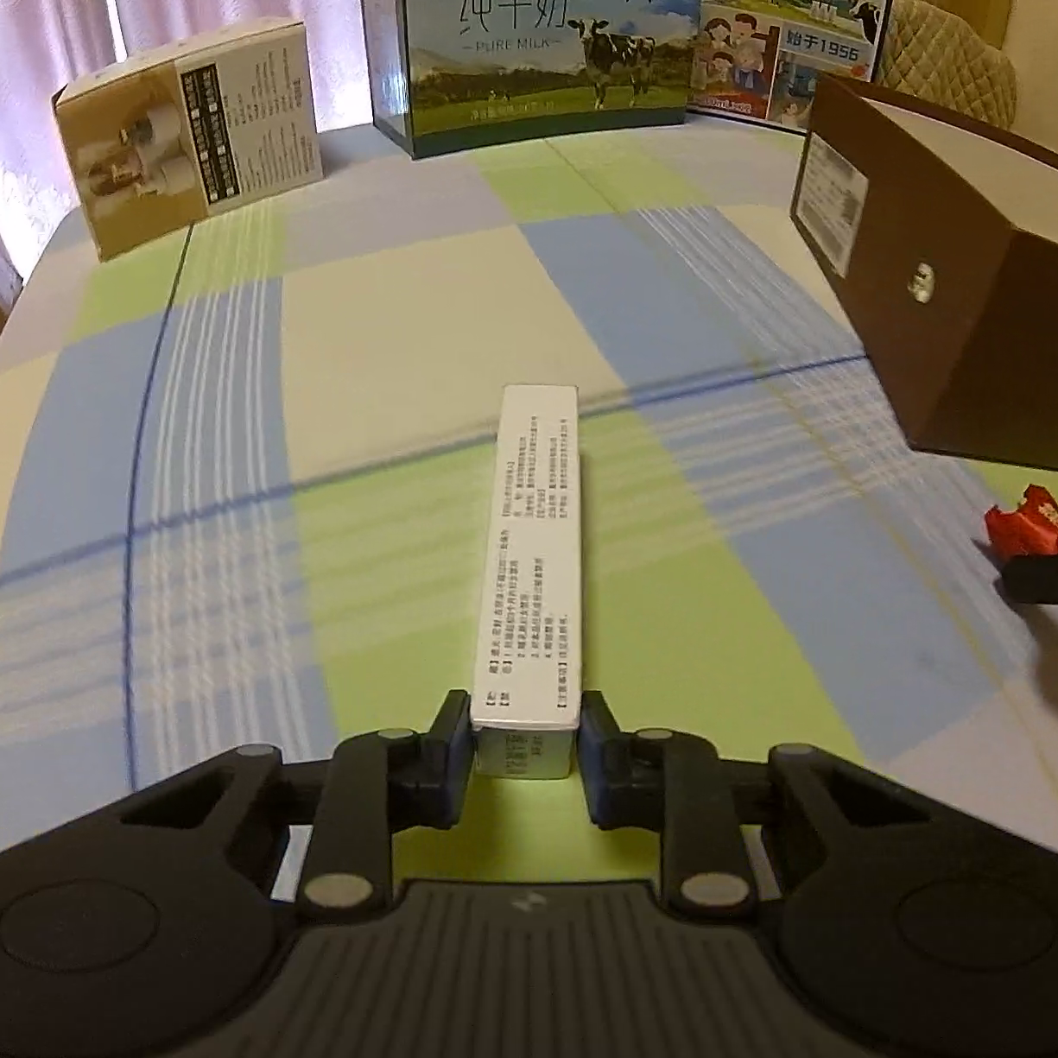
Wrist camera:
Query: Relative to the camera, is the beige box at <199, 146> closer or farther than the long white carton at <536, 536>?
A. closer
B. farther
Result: B
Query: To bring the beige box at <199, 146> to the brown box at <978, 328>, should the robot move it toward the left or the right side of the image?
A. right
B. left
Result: A
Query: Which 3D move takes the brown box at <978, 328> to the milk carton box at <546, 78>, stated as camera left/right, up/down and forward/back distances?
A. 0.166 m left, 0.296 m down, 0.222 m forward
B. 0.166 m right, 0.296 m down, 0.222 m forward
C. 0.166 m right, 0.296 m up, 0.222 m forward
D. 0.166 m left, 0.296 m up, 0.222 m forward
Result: D
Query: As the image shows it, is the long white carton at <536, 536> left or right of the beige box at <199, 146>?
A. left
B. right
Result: B
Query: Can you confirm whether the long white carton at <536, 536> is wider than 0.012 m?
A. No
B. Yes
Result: B
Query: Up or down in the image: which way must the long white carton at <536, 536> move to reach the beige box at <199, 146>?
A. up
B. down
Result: A
